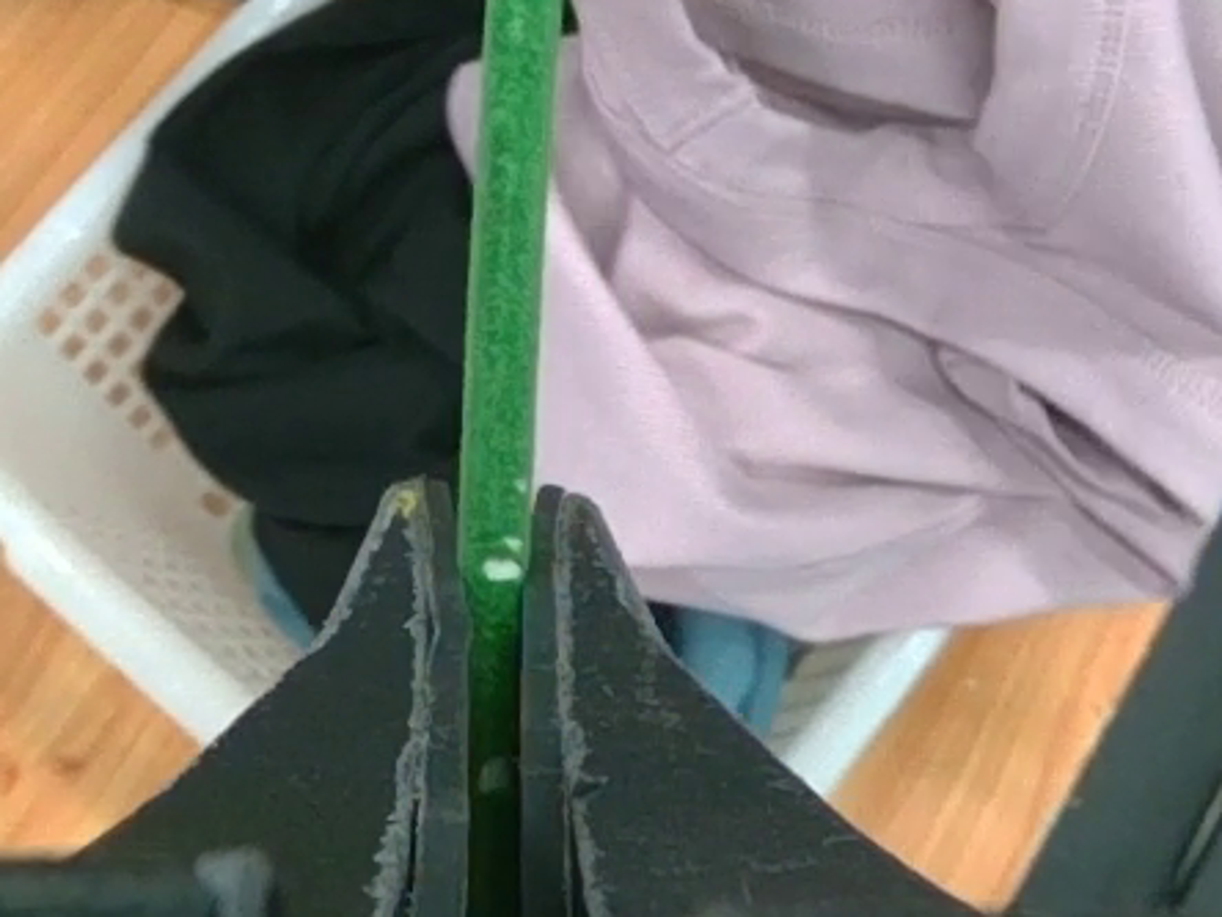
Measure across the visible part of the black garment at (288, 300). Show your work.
Real size ≈ 16.2 cm
Opposite edges: (273, 569), (306, 13)
Size in the image = √((306 - 273)² + (569 - 13)²) = 557 px
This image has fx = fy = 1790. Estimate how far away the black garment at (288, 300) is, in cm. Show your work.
Distance = focal length · real size / size in the image = 1790 · 16.2 / 557 = 52.1 cm
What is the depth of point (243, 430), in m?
0.48
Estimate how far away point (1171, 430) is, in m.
0.38
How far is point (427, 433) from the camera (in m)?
0.45
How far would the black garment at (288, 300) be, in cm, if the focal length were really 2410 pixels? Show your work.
Distance = focal length · real size / size in the image = 2410 · 16.2 / 557 = 70.1 cm
